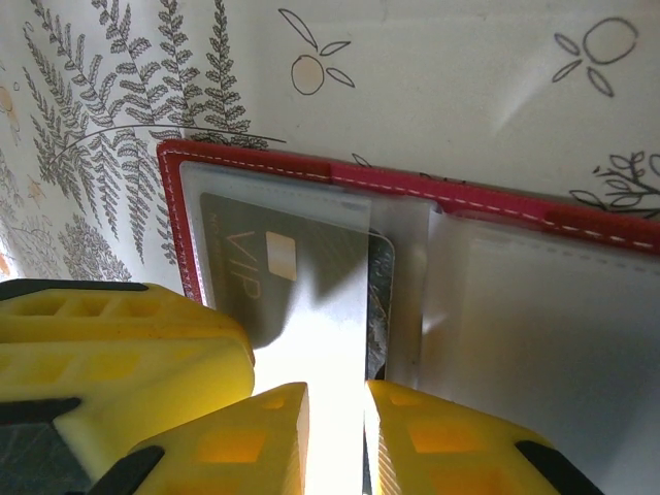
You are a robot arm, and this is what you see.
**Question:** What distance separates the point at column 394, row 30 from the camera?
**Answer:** Roughly 0.069 m from the viewpoint.

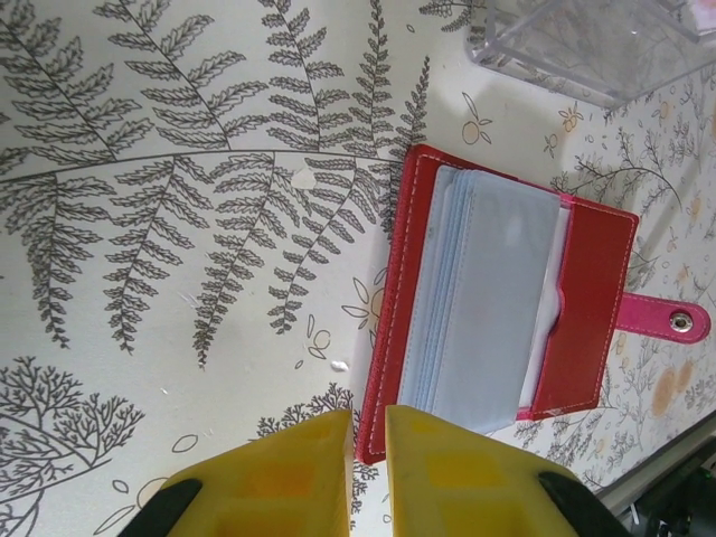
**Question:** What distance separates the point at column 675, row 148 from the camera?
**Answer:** Roughly 0.257 m from the viewpoint.

